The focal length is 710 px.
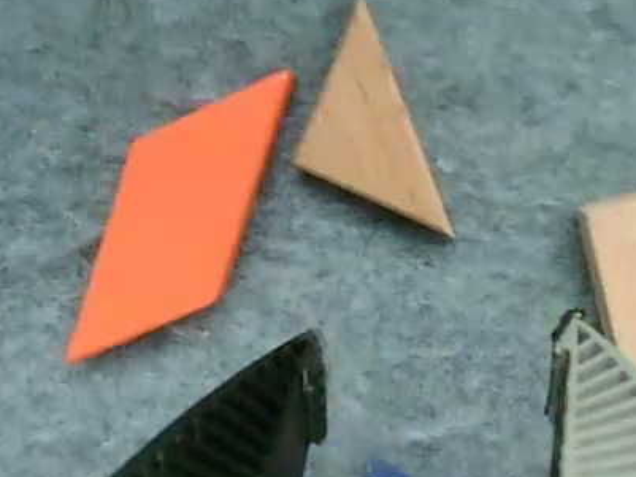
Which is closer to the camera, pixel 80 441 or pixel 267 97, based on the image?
pixel 267 97

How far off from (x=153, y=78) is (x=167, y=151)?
0.057 ft

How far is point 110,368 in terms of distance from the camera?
0.160m

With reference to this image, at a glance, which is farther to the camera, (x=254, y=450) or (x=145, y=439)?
(x=145, y=439)

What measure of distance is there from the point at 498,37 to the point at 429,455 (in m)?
0.090

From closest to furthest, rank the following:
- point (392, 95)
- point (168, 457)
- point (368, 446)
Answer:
point (168, 457), point (392, 95), point (368, 446)

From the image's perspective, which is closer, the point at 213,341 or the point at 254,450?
the point at 254,450

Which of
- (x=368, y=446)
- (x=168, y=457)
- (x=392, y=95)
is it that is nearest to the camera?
(x=168, y=457)

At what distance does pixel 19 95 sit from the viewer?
0.501 feet

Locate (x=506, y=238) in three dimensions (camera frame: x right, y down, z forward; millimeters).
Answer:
(40, 0, 149)

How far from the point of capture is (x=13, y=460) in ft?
0.541

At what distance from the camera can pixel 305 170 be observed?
0.151 metres

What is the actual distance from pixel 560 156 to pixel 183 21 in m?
0.082

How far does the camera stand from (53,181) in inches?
6.10

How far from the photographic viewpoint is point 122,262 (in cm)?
14.7

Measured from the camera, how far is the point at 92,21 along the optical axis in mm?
149

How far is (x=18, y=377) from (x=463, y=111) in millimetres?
112

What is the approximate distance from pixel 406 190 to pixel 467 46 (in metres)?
0.032

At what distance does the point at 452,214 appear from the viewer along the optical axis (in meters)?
0.149

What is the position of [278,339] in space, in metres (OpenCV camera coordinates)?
(-0.009, 0.022, 0.156)

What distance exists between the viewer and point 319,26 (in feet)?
0.477

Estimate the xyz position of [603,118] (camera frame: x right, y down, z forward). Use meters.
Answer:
(0.058, -0.025, 0.143)

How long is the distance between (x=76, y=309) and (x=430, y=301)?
0.076m
